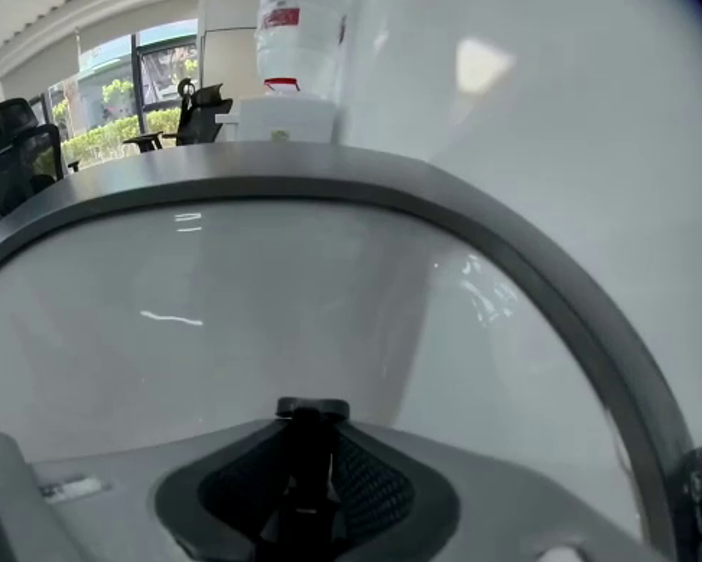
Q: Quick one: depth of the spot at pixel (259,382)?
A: 10.3 cm
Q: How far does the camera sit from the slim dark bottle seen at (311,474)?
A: 8.3 cm
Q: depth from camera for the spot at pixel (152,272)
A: 8.4 cm
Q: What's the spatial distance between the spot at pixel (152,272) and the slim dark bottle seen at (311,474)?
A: 13.3 cm
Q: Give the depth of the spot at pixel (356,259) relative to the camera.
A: 11.6 cm
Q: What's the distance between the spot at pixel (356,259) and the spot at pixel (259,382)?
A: 8.5 cm
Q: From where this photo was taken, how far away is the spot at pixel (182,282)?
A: 9.0 cm
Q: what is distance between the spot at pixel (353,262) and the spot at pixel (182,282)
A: 8.9 cm
